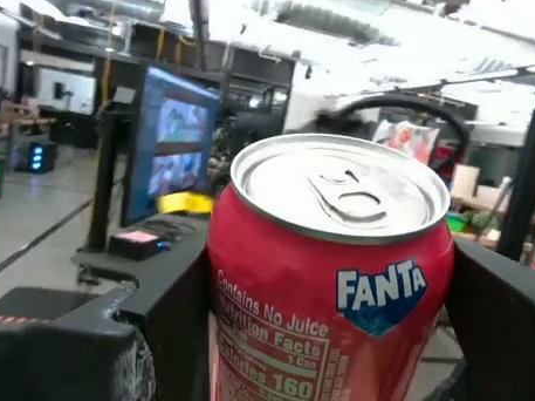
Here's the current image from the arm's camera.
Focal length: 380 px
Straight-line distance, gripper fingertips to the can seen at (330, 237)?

35 mm.

